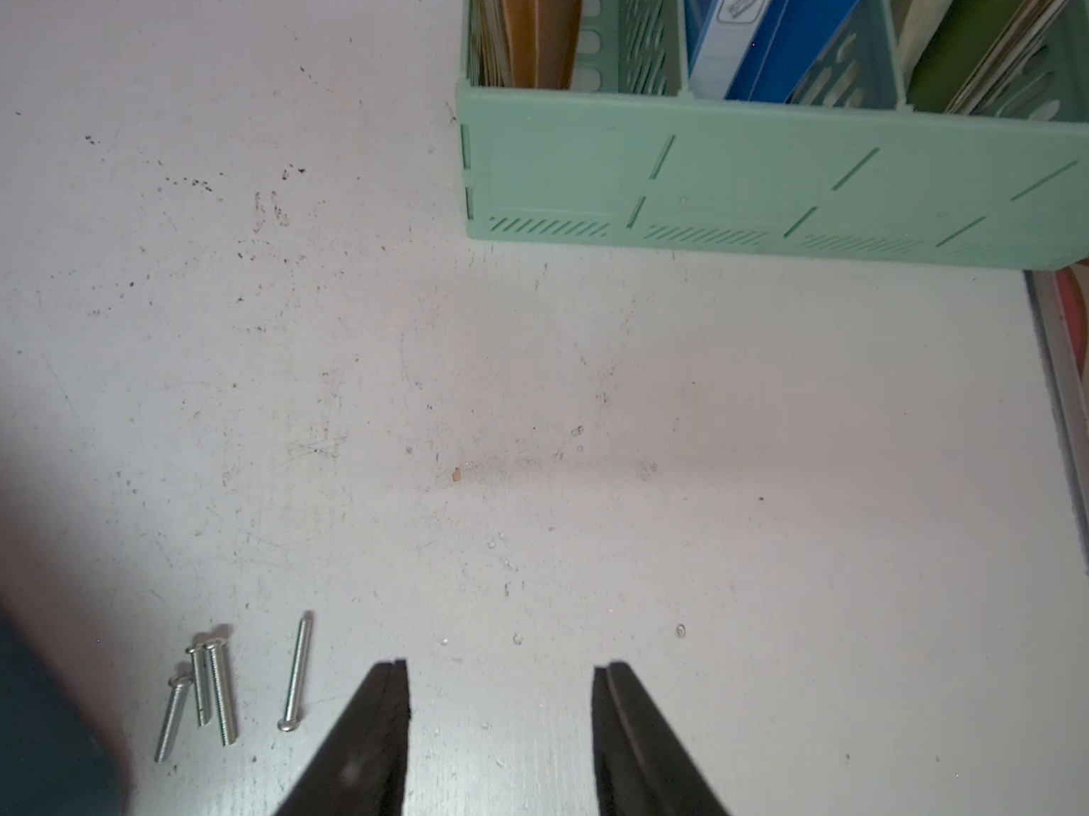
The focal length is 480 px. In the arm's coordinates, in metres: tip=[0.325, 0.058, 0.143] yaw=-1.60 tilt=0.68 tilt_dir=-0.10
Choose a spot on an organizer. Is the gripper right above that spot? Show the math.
Organizer: at (625, 163)
Going straight down, the gripper lands at: (498, 597)
Error right in the picture ≈ 0.050 m
Error up in the picture ≈ 0.171 m
Picture right, in the arm's axes = (cos(yaw), sin(yaw)) = (cos(-1.60), sin(-1.60)) = (-0.029, -1.000)
Picture up, in the arm's axes = (-sin(yaw), cos(yaw)) = (1.000, -0.029)
Move = error right · picture right + error up · picture up = 0.050 · (-0.029, -1.000) + 0.171 · (1.000, -0.029) = (0.170, -0.055) m
Target = tip + move = (0.325, 0.058) + (0.170, -0.055) = (0.495, 0.003) m
Distance to move = √(0.170² + (-0.055)²) = 0.179 m
Lined up (within 0.02 m)? 0.179 ≥ 0.02, so no
